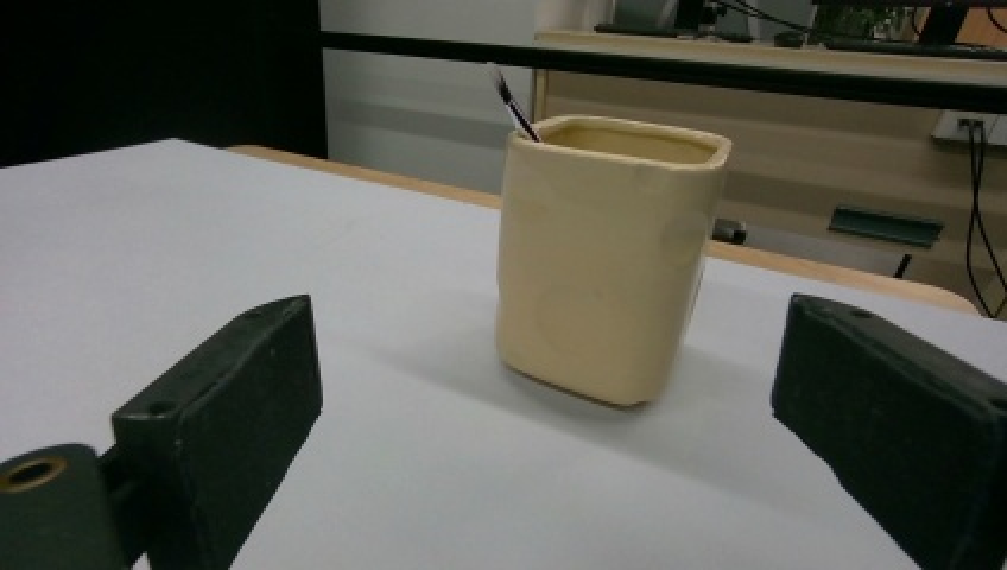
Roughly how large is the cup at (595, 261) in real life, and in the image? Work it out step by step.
Real size ≈ 12.9 cm
Endpoints: (570, 390), (623, 122)
Apparent size = √((623 - 570)² + (390 - 122)²) = 273 px
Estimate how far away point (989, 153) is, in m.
1.048
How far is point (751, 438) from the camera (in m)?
0.213
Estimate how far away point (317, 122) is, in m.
1.593
